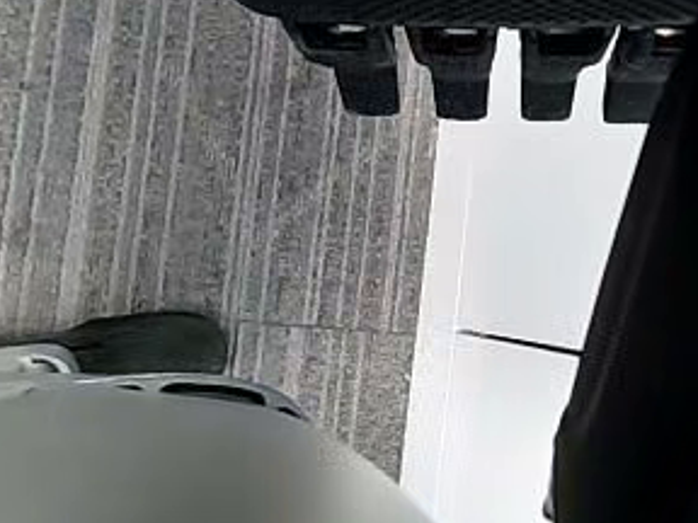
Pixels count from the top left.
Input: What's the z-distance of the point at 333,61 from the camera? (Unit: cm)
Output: From where the picture was taken, the point at 333,61 is about 13.7 cm away.
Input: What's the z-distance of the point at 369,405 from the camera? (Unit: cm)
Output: From where the picture was taken, the point at 369,405 is about 63.9 cm away.
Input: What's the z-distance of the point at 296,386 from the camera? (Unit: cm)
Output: From where the picture was taken, the point at 296,386 is about 62.4 cm away.
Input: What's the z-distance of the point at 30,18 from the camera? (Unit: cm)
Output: From where the picture was taken, the point at 30,18 is about 57.8 cm away.
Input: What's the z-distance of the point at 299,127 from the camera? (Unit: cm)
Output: From where the picture was taken, the point at 299,127 is about 62.3 cm away.
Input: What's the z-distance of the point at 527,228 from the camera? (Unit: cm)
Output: From where the picture was taken, the point at 527,228 is about 44.7 cm away.
